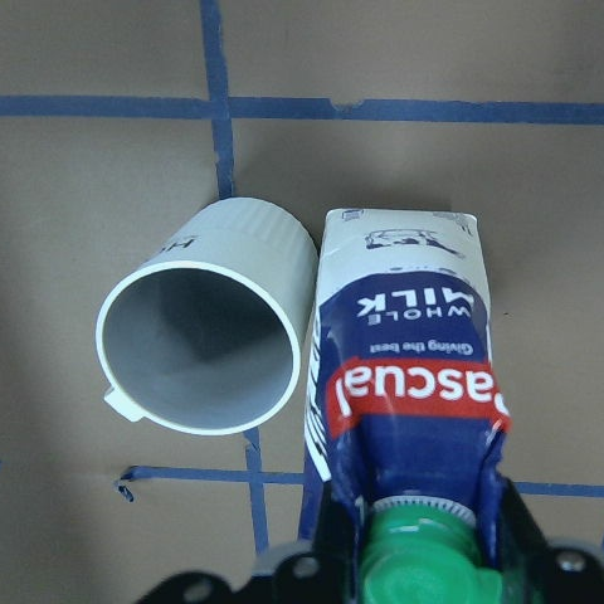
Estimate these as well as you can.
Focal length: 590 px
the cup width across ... 3.1 inches
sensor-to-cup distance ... 12.4 inches
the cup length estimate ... 4.5 inches
